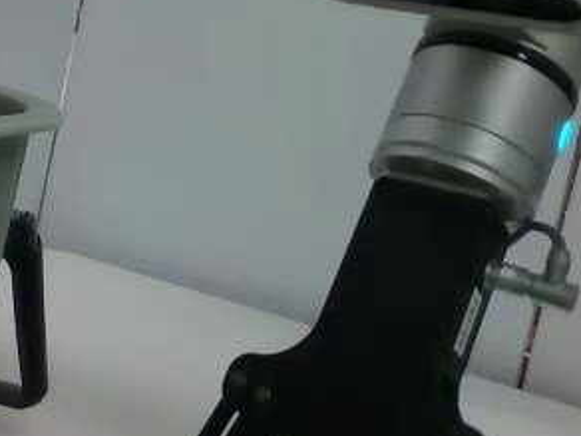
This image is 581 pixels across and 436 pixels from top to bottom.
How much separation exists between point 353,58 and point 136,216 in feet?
0.680

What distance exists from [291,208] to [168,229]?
0.099m

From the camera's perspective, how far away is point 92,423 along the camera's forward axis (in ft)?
2.015

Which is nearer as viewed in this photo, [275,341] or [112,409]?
[112,409]

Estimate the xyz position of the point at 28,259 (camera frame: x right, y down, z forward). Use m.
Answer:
(-0.119, 0.019, 0.552)

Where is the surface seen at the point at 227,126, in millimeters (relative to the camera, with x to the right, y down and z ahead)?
(-47, -68, 899)

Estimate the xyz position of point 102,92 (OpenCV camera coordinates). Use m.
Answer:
(-0.144, -0.096, 0.921)

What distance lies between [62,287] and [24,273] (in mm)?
283

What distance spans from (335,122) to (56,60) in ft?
0.702

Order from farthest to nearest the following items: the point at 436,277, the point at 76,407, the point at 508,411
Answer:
the point at 508,411 → the point at 76,407 → the point at 436,277

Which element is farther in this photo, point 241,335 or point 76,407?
point 241,335

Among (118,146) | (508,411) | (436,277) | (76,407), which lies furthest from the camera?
(118,146)

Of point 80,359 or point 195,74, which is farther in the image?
point 195,74

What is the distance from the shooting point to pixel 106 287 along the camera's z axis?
2.815 feet

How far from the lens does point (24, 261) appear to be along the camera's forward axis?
1.810 ft

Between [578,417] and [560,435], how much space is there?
0.156ft

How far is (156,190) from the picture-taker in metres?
0.919

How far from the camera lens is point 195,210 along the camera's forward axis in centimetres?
91.3

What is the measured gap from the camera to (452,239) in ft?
1.249

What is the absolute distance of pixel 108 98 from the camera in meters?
0.920

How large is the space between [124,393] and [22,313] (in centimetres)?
12.2

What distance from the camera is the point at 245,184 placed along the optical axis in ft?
2.954

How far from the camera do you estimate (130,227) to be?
92.9 cm
